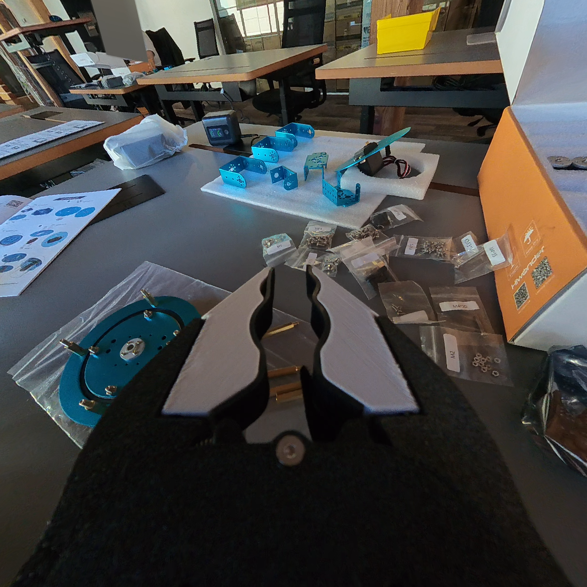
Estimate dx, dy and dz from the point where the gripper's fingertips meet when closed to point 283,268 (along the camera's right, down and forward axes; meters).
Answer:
(-0.011, -0.015, 0.140)

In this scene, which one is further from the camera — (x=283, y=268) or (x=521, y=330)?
(x=283, y=268)

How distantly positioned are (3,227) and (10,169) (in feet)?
1.733

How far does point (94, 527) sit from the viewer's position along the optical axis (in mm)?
42

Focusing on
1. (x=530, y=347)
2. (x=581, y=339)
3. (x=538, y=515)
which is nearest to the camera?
(x=538, y=515)

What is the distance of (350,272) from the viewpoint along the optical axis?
272mm

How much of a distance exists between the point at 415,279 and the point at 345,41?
458.0 centimetres

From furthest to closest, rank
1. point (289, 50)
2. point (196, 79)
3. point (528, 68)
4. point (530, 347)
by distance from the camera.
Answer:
point (289, 50) → point (196, 79) → point (528, 68) → point (530, 347)

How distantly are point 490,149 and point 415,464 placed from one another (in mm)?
427

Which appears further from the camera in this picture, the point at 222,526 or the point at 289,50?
the point at 289,50

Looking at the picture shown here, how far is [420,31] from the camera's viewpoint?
0.980 m

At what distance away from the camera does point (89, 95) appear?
8.404 feet

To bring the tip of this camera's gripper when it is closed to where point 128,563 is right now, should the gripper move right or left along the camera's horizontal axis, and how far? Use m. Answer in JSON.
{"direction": "left", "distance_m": 0.025}

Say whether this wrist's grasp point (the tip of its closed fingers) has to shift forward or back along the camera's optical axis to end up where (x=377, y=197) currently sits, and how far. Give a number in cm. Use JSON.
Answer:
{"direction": "forward", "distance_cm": 20.4}

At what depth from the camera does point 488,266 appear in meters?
0.228

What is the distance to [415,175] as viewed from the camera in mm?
382

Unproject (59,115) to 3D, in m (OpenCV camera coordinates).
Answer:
(-1.178, -0.899, 1.242)

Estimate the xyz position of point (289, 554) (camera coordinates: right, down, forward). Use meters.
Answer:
(-0.001, 0.041, 0.039)

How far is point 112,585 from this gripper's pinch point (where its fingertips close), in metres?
0.132

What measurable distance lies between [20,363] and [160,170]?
46.3 centimetres

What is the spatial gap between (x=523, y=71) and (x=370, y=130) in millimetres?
1342

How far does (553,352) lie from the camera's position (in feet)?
0.532

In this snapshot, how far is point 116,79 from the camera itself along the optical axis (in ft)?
7.077

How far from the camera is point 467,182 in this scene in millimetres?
358

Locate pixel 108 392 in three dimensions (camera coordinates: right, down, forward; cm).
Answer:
(-14.0, 7.5, 18.6)

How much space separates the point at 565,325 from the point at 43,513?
1.228 feet

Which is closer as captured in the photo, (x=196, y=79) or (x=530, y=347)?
(x=530, y=347)
